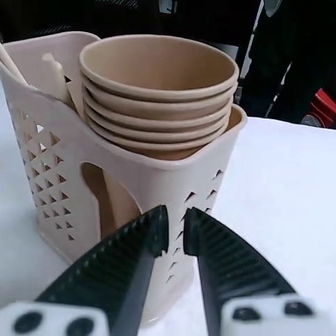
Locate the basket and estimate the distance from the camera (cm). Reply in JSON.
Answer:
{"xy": [49, 175], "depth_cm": 21.1}

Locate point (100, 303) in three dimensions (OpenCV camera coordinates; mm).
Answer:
(-18, 36, 86)

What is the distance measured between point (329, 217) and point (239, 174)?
0.11m

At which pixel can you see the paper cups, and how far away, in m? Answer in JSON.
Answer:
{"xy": [159, 77], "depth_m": 0.186}

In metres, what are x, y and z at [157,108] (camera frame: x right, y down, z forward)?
(-0.004, -0.023, 0.124)

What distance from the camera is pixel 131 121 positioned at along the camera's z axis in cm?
13.0

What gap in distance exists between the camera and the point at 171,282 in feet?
0.73

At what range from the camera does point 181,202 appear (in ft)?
0.50

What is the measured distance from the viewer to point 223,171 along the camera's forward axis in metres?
0.18

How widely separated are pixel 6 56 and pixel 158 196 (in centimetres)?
11.7

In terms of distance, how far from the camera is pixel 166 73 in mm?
184

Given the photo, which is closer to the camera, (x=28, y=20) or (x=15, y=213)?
(x=15, y=213)

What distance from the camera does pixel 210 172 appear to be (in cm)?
16.2

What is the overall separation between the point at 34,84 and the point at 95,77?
4.33 inches

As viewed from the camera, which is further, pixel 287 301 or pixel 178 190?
pixel 178 190

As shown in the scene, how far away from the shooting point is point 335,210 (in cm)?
34.3

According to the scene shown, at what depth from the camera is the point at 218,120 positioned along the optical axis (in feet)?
0.46

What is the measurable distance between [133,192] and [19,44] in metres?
0.12
